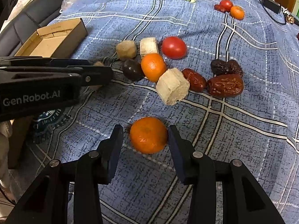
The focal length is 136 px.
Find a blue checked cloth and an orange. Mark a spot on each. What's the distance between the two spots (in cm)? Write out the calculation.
Blue checked cloth: at (245, 128), depth ≈ 11.3 cm
Orange: at (148, 135), depth ≈ 10.6 cm
Difference in the image plane ≈ 10.6 cm
Depth difference = 11.3 - 10.6 = 0.7 cm
Distance = √(difference in the image plane² + depth difference²) = √(10.6² + 0.7²) = 10.6 cm
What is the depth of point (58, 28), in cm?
24.9
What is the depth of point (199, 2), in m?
0.247
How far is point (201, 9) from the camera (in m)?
0.223
